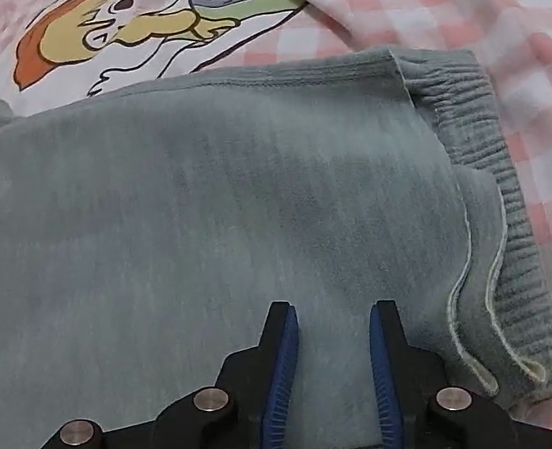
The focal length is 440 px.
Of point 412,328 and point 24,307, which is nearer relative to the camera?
point 412,328

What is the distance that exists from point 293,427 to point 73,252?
10.9cm

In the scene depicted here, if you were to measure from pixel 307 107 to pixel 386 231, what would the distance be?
0.06m

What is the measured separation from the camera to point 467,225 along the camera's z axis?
0.12 meters

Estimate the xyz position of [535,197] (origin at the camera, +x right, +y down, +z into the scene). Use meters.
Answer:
(0.082, -0.008, 0.124)

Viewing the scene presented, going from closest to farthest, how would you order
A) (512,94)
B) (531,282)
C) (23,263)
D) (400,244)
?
(531,282) → (400,244) → (512,94) → (23,263)

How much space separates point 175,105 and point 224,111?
0.02 metres

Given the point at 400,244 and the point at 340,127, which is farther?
the point at 340,127

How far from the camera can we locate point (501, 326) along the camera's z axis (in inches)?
4.08

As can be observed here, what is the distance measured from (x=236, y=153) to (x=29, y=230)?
0.10m

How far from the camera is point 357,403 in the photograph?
0.369ft

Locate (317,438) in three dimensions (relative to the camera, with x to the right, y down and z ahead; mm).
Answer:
(10, 58, 111)

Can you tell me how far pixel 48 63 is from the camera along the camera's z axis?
0.28 m

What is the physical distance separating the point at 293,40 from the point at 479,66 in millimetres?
104

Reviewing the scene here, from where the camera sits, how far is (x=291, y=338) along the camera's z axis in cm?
11.2

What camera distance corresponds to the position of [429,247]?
0.12 meters

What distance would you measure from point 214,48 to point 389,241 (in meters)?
0.16

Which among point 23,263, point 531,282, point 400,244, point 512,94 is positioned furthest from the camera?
point 23,263

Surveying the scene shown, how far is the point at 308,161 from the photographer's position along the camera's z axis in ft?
0.47

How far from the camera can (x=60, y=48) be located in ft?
0.93

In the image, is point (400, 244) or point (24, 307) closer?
point (400, 244)

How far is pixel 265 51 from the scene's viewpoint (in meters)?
0.22

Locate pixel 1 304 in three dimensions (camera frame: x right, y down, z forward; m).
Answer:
(-0.122, 0.036, 0.166)
